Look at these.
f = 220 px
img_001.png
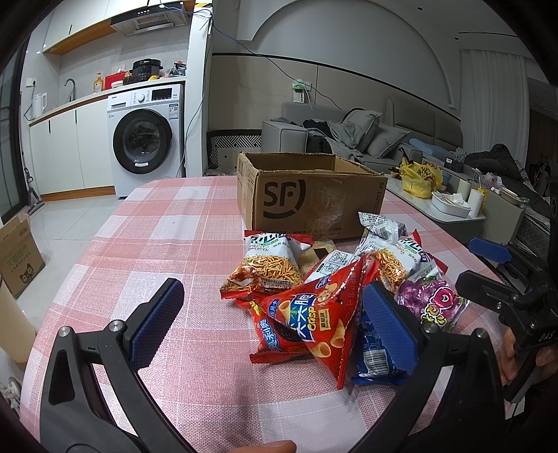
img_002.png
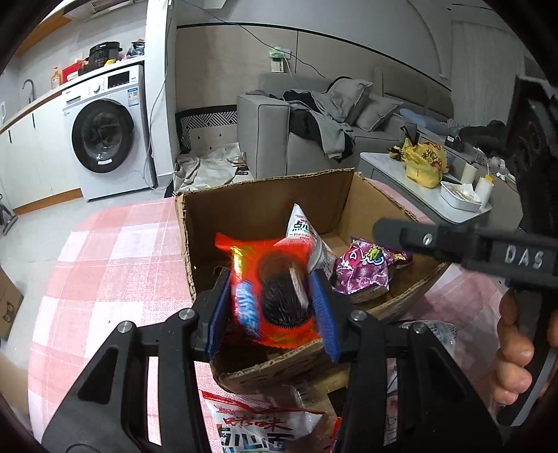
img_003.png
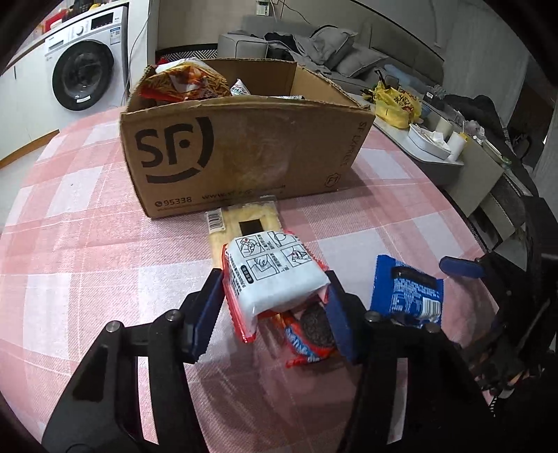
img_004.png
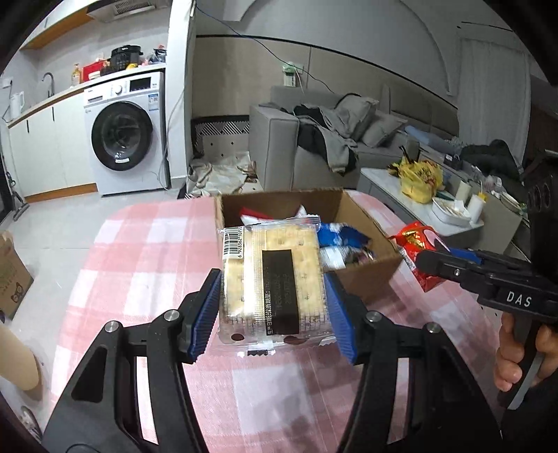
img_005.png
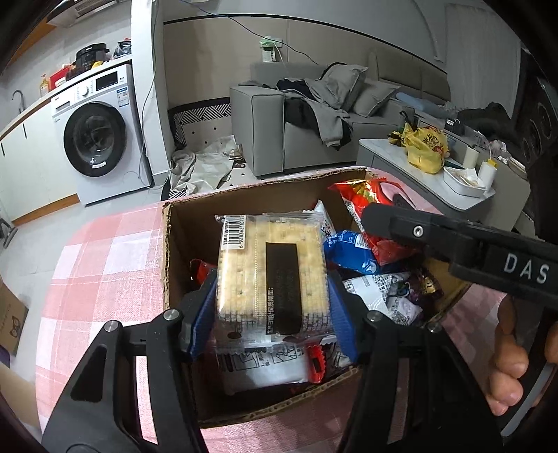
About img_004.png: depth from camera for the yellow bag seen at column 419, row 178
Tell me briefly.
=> It's 101.2 cm away.
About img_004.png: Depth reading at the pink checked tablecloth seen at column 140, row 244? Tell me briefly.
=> It's about 43.3 cm away.
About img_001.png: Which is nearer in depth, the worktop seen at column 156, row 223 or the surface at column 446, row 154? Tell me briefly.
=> The worktop seen at column 156, row 223.
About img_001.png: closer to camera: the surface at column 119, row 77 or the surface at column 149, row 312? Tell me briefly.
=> The surface at column 149, row 312, by the look of it.
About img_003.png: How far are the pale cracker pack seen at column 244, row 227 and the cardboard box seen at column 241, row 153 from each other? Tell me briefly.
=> About 7.1 cm.
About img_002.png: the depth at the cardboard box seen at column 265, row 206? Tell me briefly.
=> The camera is 28.2 cm from the cardboard box seen at column 265, row 206.
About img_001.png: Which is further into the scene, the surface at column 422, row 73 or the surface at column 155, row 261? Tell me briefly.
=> The surface at column 422, row 73 is deeper.
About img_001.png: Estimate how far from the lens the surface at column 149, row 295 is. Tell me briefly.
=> Looks like 26.3 cm.
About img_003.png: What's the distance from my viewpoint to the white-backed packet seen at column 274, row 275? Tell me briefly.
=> Its depth is about 13.0 cm.
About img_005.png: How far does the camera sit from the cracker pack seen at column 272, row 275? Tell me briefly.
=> The cracker pack seen at column 272, row 275 sits about 12.0 cm away.
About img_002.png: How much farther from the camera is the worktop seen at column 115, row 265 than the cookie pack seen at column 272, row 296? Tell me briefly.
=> Something like 18.6 cm.
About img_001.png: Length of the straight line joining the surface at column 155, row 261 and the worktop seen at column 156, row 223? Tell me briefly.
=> They're about 13.8 cm apart.
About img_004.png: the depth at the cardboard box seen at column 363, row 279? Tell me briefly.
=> Approximately 27.6 cm.
